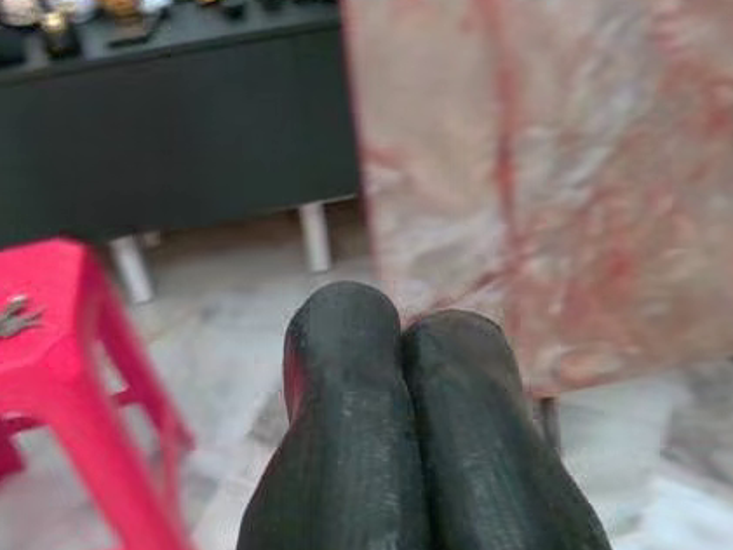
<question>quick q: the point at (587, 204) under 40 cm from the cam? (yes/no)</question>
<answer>No.</answer>
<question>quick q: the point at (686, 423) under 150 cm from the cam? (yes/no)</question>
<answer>Yes.</answer>
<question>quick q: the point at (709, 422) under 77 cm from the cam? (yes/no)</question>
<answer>No.</answer>
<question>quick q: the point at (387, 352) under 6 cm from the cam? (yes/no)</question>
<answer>No.</answer>
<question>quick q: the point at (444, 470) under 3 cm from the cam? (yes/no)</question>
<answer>No.</answer>
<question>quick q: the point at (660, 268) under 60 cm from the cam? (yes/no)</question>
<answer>No.</answer>
